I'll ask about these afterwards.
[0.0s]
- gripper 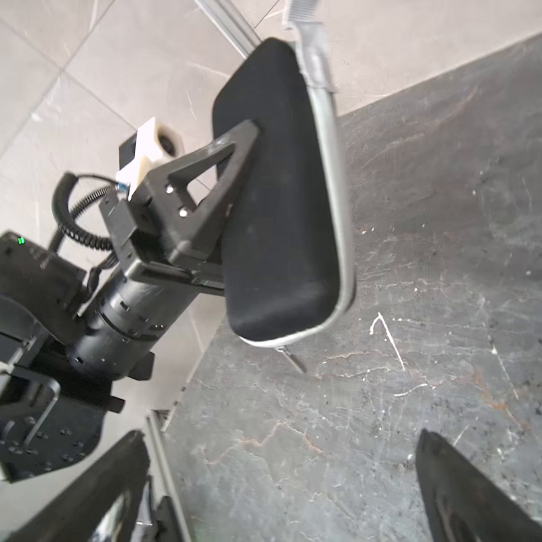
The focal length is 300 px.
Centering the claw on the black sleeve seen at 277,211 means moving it 1 centimeter left and 4 centimeters up.
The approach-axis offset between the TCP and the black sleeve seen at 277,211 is 9 centimeters.
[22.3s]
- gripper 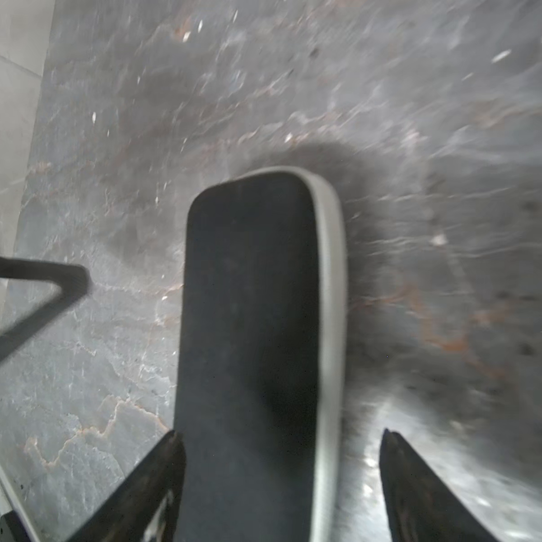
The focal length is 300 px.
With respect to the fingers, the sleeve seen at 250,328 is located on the left.
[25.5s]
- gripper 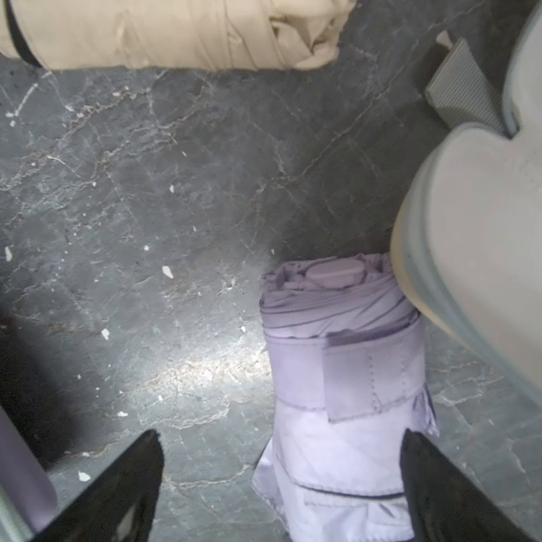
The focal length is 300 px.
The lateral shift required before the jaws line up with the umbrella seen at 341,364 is 2 centimeters right.
